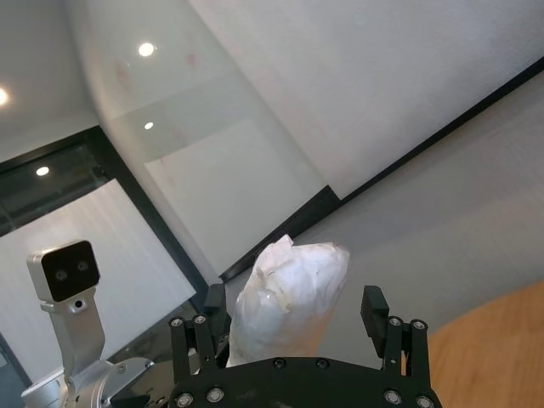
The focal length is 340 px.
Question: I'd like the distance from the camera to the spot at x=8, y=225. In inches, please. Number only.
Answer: 87

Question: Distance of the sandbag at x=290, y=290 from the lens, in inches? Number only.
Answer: 5

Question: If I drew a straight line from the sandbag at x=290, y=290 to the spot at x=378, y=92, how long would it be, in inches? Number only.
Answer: 18

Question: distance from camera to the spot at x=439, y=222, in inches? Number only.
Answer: 22

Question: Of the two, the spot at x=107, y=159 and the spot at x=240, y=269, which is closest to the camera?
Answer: spot at x=240, y=269

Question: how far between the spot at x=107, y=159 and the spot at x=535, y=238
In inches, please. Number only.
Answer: 102

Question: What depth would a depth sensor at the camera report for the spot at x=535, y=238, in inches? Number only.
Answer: 18

